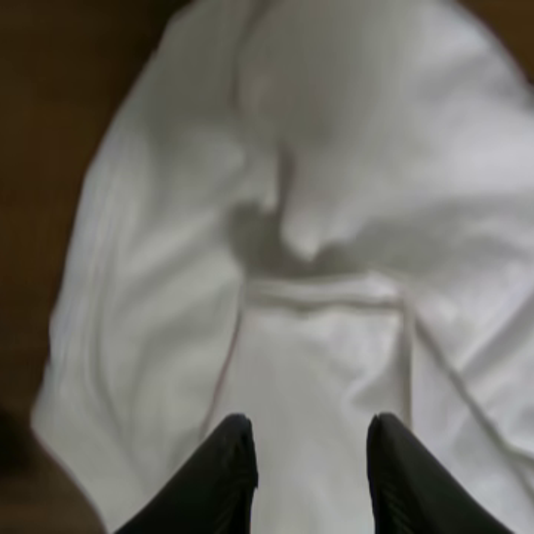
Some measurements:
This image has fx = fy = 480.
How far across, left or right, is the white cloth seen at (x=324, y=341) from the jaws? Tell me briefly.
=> 0.006 meters right.
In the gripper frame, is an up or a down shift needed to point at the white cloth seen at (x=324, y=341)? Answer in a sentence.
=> You'd move down.
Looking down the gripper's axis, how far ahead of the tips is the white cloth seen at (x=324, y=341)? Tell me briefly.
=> 0.088 meters in the pointing direction.
